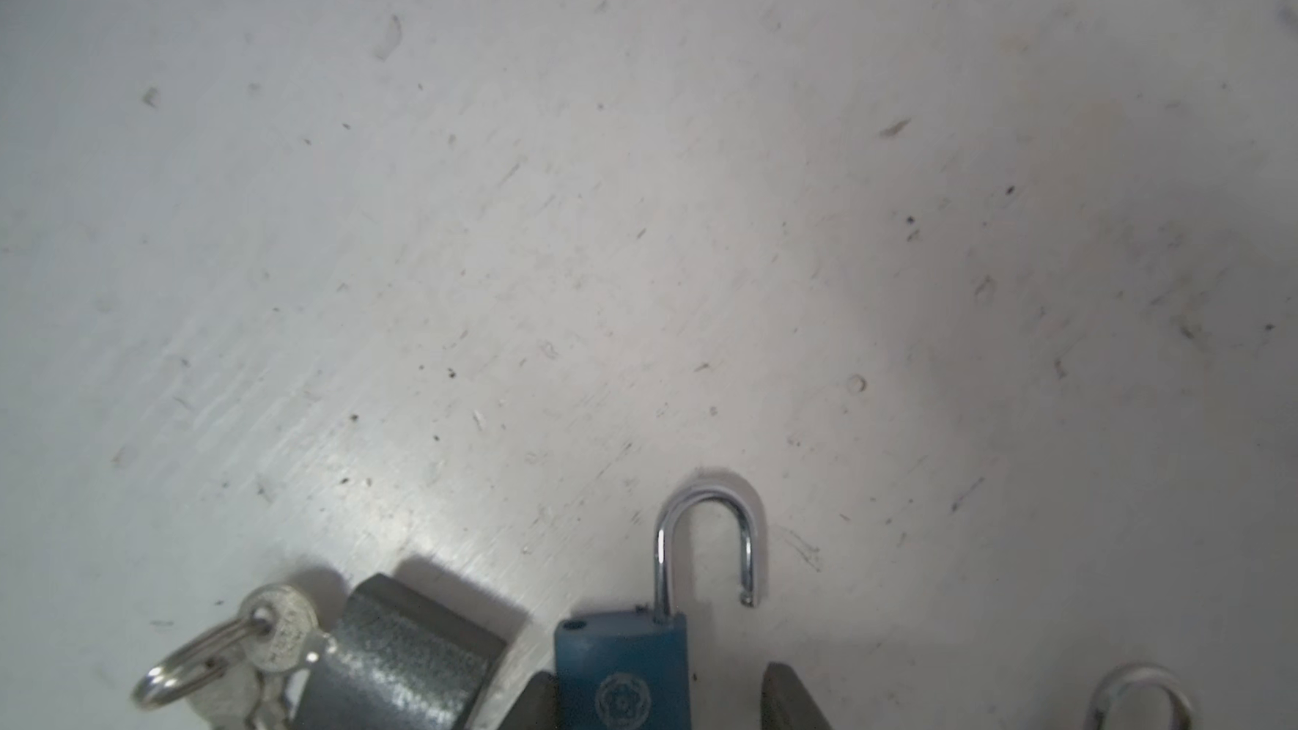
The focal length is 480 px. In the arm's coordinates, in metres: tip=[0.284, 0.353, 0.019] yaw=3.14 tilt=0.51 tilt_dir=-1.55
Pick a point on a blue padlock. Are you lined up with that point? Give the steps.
Blue padlock: pixel (626, 694)
Going straight down, the gripper lands at: (641, 708)
Error right in the image ≈ -0.002 m
Error up in the image ≈ 0.007 m
Image right, in the arm's axes = (cos(yaw), sin(yaw)) = (cos(3.14), sin(3.14)) = (-1.000, 0.002)
Image up, in the arm's axes = (-sin(yaw), cos(yaw)) = (-0.002, -1.000)
Move = error right · image right + error up · image up = -0.002 · (-1.000, 0.002) + 0.007 · (-0.002, -1.000) = (0.002, -0.007) m
New position = tip + move = (0.284, 0.353) + (0.002, -0.007) = (0.286, 0.346) m
Distance to move = √(0.002² + (-0.007)²) = 0.007 m
Lined up (within 0.02 m)? 0.007 < 0.02, so yes
